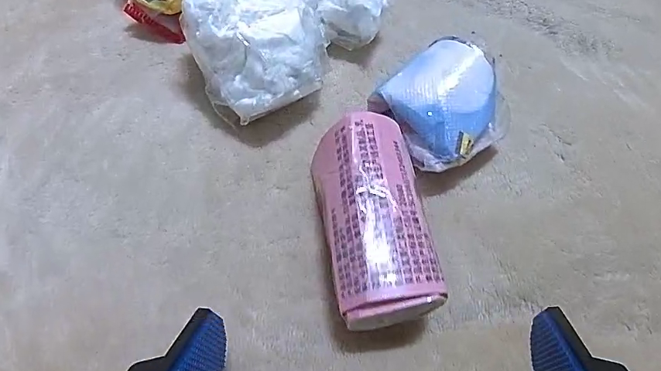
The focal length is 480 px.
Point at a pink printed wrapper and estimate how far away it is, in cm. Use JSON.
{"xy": [387, 270], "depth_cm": 12.9}
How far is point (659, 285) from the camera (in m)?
0.188
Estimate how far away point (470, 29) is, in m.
0.240
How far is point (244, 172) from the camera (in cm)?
16.2
